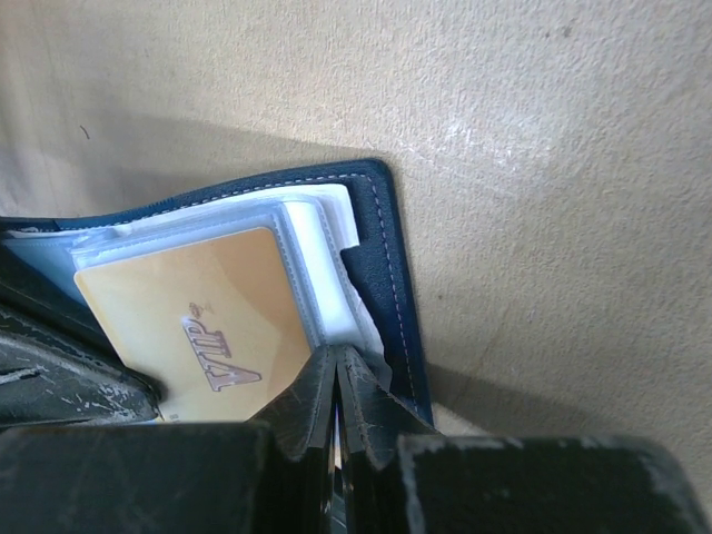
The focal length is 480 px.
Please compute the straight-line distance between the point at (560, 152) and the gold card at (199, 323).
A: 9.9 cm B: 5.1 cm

A: 9.9 cm

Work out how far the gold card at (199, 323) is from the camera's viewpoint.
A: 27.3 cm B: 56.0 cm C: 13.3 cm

C: 13.3 cm

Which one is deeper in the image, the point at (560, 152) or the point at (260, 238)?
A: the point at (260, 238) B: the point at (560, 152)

A: the point at (260, 238)

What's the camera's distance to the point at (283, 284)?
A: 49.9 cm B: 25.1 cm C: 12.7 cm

C: 12.7 cm

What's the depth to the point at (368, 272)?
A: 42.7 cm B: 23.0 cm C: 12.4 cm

C: 12.4 cm

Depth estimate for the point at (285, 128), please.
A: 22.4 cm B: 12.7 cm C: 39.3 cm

B: 12.7 cm

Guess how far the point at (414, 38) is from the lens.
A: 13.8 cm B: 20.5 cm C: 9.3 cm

C: 9.3 cm

